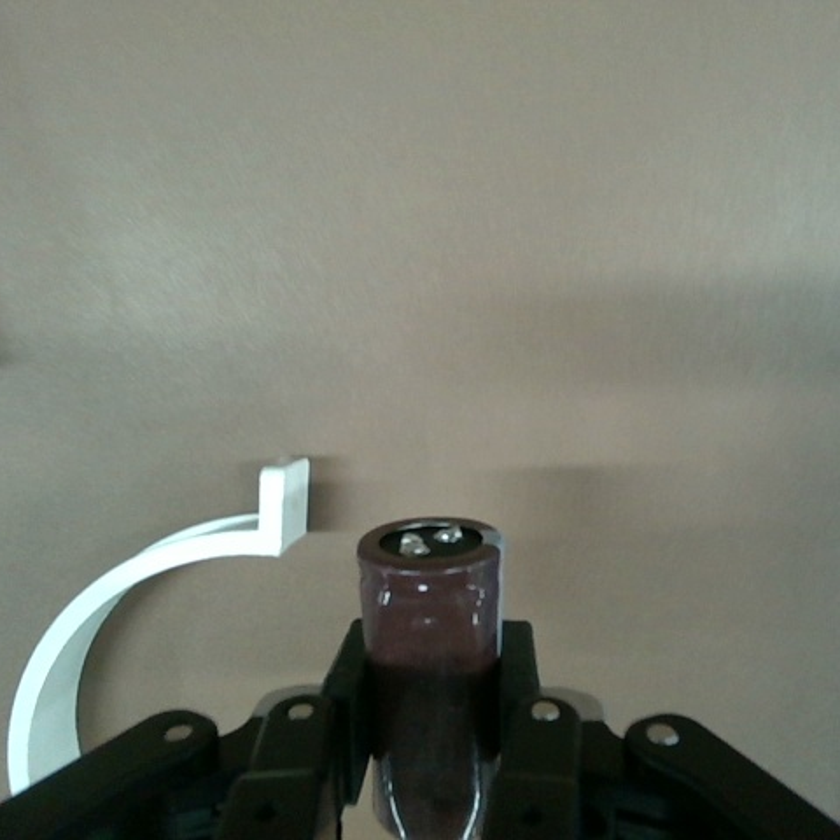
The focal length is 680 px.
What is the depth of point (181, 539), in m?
0.20
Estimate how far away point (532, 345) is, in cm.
21.0
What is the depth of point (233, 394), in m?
0.21
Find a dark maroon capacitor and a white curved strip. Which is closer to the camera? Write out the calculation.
Dark maroon capacitor: pixel (431, 573), depth ≈ 12.4 cm
White curved strip: pixel (42, 744), depth ≈ 21.6 cm
Compare the depths: 12.4 < 21.6
Answer: dark maroon capacitor
